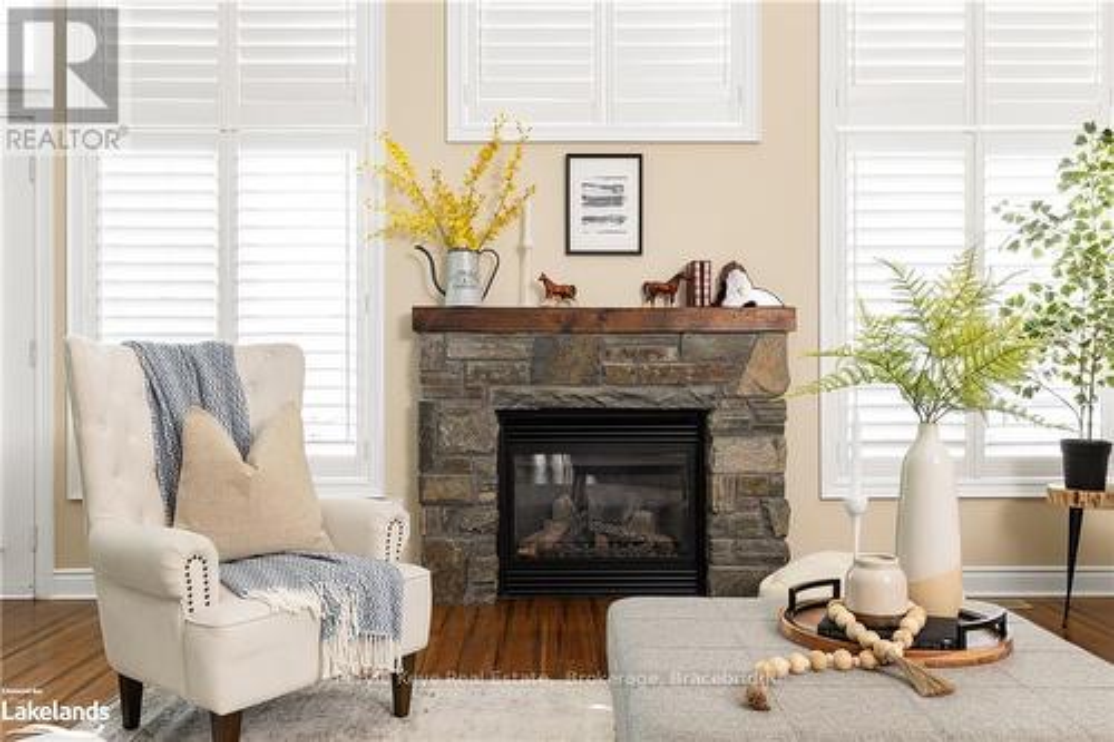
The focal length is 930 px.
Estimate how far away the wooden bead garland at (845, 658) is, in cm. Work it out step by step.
Endpoints: (745, 704), (954, 688)
Physical size ≈ 38.6 cm
Size in pixels = √((954 − 745)² + (704 − 688)²) = 210 px
Depth = focal length × physical size / size in pixels = 930 × 38.6 / 210 = 170.9 cm
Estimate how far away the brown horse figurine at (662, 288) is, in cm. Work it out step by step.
Endpoints: (641, 289), (679, 289)
Physical size ≈ 17.3 cm
Size in pixels = 679 − 641 = 38 px
Depth = focal length × physical size / size in pixels = 930 × 17.3 / 38 = 423.4 cm
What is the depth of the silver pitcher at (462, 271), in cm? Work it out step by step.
Endpoints: (416, 251), (497, 252)
Physical size ≈ 36.3 cm
Size in pixels = √((497 − 416)² + (252 − 251)²) = 81 px
Depth = focal length × physical size / size in pixels = 930 × 36.3 / 81 = 416.8 cm
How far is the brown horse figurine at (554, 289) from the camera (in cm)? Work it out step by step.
Endpoints: (537, 280), (577, 296)
Physical size ≈ 19.1 cm
Size in pixels = √((577 − 537)² + (296 − 280)²) = 43 px
Depth = focal length × physical size / size in pixels = 930 × 19.1 / 43 = 413.1 cm
